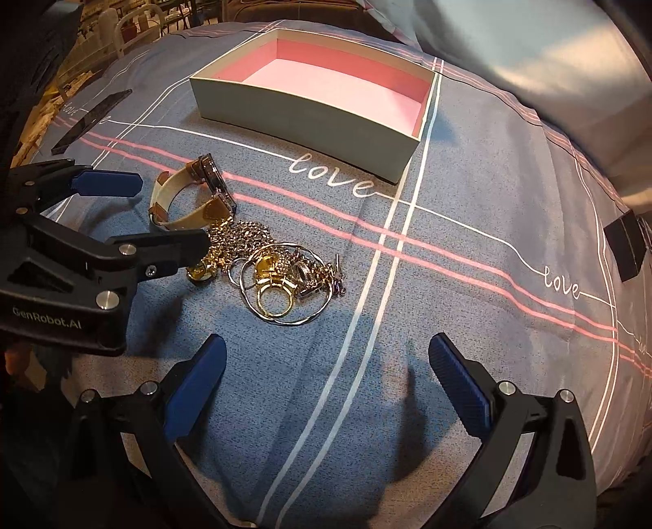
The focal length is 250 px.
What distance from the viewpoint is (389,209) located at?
180 millimetres

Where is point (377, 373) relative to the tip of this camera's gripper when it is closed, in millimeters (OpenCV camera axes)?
(29, 26, 2)

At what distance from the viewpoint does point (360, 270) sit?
160mm

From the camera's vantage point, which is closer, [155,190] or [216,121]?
[155,190]

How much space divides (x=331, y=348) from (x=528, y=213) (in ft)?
0.776

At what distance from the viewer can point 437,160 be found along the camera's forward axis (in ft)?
0.677

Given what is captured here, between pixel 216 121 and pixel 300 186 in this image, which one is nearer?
pixel 300 186

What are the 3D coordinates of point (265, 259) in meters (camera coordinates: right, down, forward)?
(-0.036, -0.002, 0.148)

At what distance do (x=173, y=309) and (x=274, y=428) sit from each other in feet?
0.299

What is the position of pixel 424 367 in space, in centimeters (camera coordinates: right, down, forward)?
(6.0, 6.3, 13.4)

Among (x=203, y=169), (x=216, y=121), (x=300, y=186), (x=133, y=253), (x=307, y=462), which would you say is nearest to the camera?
(x=133, y=253)

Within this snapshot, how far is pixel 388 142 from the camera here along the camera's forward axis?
15.4 centimetres

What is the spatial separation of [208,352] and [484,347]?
169 millimetres

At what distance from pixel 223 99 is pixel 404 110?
0.184 meters

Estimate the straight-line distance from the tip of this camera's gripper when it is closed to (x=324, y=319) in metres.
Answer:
0.015

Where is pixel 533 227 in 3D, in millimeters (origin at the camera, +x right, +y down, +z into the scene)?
(211, -36, 187)

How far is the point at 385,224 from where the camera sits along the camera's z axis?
0.175 metres

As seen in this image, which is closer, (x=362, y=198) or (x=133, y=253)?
(x=133, y=253)

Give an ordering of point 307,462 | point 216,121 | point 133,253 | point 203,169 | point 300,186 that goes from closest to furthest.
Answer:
point 133,253 → point 307,462 → point 203,169 → point 300,186 → point 216,121

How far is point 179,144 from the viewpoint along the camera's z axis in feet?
0.602

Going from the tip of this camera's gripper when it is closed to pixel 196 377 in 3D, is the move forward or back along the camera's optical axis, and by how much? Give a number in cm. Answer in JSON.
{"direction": "back", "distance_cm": 4.8}

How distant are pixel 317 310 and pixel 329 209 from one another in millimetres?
71

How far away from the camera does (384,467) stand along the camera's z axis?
0.344 ft

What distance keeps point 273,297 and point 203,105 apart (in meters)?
0.191

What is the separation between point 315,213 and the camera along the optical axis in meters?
0.170

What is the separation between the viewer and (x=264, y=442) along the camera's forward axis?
107mm

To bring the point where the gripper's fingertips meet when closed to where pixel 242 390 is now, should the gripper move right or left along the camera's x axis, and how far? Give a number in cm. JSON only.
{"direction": "left", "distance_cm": 4.6}
